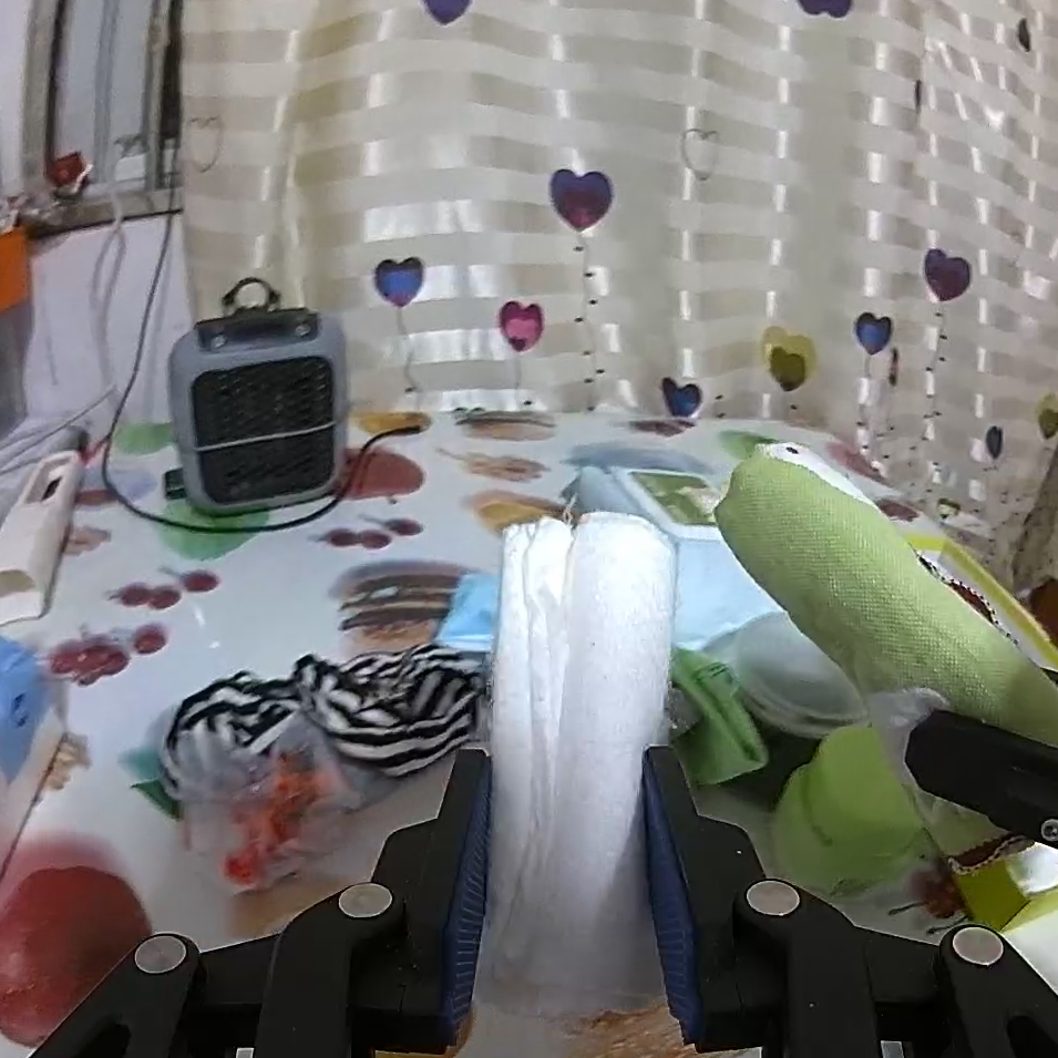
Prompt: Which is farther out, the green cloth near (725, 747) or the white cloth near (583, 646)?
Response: Probably the green cloth.

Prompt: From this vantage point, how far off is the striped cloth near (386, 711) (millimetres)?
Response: The depth is 272 mm.

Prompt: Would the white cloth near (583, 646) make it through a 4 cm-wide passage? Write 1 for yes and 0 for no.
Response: 1

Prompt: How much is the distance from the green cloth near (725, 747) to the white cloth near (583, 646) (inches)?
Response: The distance is about 6 in.

